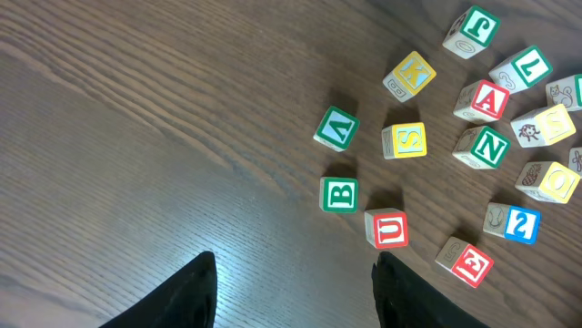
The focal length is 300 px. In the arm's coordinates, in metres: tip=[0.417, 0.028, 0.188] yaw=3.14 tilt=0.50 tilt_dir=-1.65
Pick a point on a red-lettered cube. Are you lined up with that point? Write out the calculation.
Red-lettered cube: at (386, 224)
Going straight down, the gripper lands at: (282, 207)
Offset right in the picture ≈ 0.092 m
Offset up in the picture ≈ -0.012 m
Picture right, in the arm's axes = (cos(yaw), sin(yaw)) = (cos(3.14), sin(3.14)) = (-1.000, 0.002)
Picture up, in the arm's axes = (-sin(yaw), cos(yaw)) = (-0.002, -1.000)
Move = offset right * picture right + offset up * picture up = 0.092 * (-1.000, 0.002) + (-0.012) * (-0.002, -1.000) = (-0.092, 0.012) m
New position = tip + move = (0.417, 0.028) + (-0.092, 0.012) = (0.325, 0.040) m
Distance to move = sqrt((-0.092)^2 + 0.012^2) = 0.093 m
Lined up (within 0.02 m)? 0.093 >= 0.02, so no
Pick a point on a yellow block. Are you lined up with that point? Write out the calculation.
Yellow block: at (415, 73)
Going straight down, the gripper lands at: (282, 207)
Offset right in the picture ≈ 0.117 m
Offset up in the picture ≈ 0.123 m
Picture right, in the arm's axes = (cos(yaw), sin(yaw)) = (cos(3.14), sin(3.14)) = (-1.000, 0.002)
Picture up, in the arm's axes = (-sin(yaw), cos(yaw)) = (-0.002, -1.000)
Move = offset right * picture right + offset up * picture up = 0.117 * (-1.000, 0.002) + 0.123 * (-0.002, -1.000) = (-0.117, -0.123) m
New position = tip + move = (0.417, 0.028) + (-0.117, -0.123) = (0.300, -0.095) m
Distance to move = sqrt((-0.117)^2 + (-0.123)^2) = 0.170 m
Lined up (within 0.02 m)? 0.170 >= 0.02, so no
